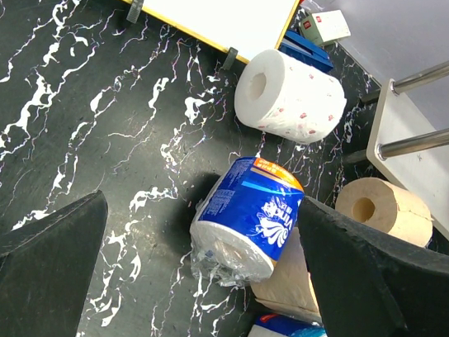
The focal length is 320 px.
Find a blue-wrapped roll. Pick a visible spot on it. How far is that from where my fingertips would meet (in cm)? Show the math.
Where the fingertips would meet: pixel (199, 201), depth ~ 14.9 cm
Blue-wrapped roll: pixel (255, 215), depth ~ 33.8 cm
Ahead = object depth - fingertip depth = 33.8 - 14.9 = 18.9 cm
Right of the fingertips ~ 5.6 cm
Down from the fingertips ~ 3.9 cm
Total distance = sqrt(ahead**2 + right**2 + down**2) = sqrt(18.9**2 + 5.6**2 + 3.9**2) = 20.1 cm
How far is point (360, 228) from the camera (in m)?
0.100
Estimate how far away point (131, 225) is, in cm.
36.8
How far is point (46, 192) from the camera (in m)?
0.330
